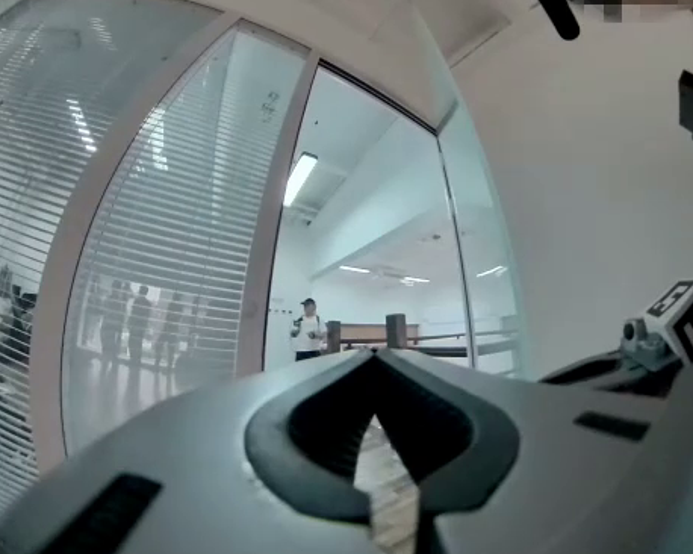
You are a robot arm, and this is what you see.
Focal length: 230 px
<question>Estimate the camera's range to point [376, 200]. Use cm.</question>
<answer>It's roughly 259.5 centimeters from the lens.</answer>
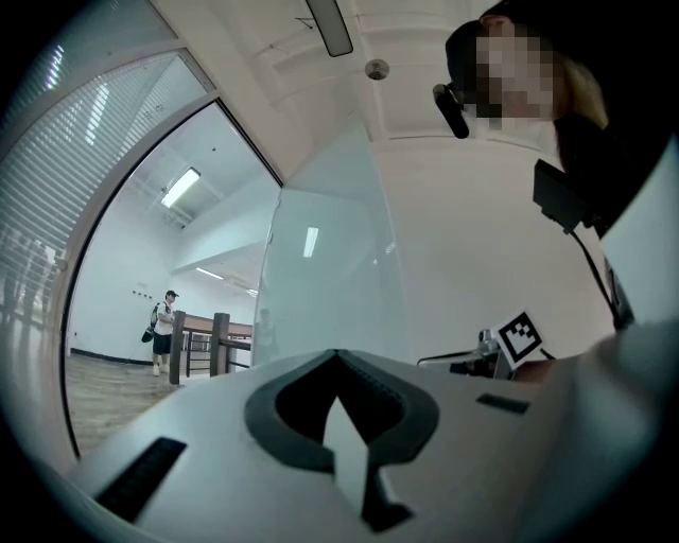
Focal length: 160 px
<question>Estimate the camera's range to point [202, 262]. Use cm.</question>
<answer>It's roughly 228.5 centimeters from the lens.</answer>
